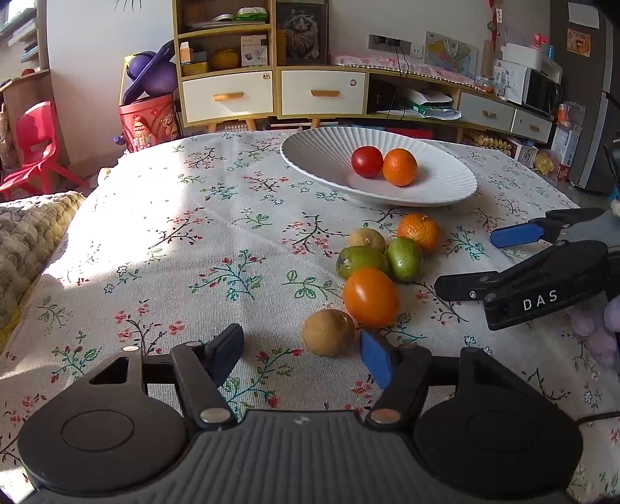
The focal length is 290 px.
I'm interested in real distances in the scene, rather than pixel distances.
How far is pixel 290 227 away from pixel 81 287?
18.1 centimetres

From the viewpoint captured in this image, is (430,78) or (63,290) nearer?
(63,290)

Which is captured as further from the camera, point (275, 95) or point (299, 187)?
point (275, 95)

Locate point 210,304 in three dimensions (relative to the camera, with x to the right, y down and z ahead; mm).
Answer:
(-58, 25, 179)

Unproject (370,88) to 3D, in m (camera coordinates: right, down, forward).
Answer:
(0.308, -0.788, 1.095)

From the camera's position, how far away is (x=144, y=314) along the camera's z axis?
6.63 inches

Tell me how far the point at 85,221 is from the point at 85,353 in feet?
0.57

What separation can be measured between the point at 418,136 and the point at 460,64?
0.66 m

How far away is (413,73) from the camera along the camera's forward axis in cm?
105.4

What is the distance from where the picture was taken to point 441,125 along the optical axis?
131.6 cm

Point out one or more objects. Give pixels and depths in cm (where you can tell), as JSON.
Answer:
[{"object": "woven cushion", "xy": [23, 232]}, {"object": "brown kiwi", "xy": [328, 332], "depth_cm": 14.5}, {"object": "red tomato", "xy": [366, 161], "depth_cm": 29.8}, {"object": "red chair", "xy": [33, 143]}, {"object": "floral cloth", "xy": [194, 252], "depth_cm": 21.3}, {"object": "white ribbed plate", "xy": [446, 182], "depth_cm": 27.7}]

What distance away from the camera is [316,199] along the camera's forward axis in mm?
276

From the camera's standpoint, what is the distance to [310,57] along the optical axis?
1.12 meters

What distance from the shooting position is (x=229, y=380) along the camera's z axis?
0.14m

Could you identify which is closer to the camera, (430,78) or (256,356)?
(256,356)

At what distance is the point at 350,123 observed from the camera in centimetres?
120.7

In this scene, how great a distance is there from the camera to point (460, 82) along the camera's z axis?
43.26 inches

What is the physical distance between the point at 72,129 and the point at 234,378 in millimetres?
1699
